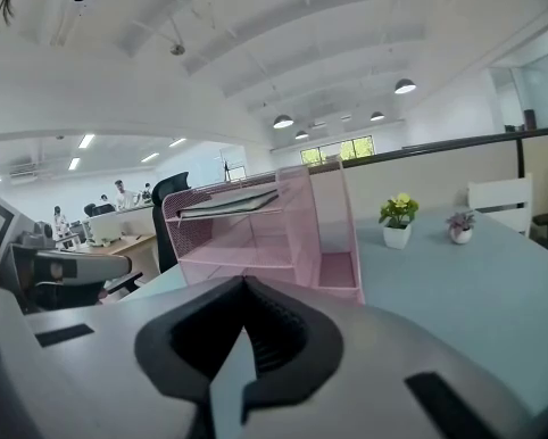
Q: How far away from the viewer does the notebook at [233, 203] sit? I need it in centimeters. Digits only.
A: 22.8
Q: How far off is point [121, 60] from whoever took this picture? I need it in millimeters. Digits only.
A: 1312
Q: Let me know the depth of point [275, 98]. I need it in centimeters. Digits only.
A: 435.8
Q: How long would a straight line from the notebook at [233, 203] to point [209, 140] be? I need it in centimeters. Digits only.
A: 440.4
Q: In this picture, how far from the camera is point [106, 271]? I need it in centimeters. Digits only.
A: 12.3
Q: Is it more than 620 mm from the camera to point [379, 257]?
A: no
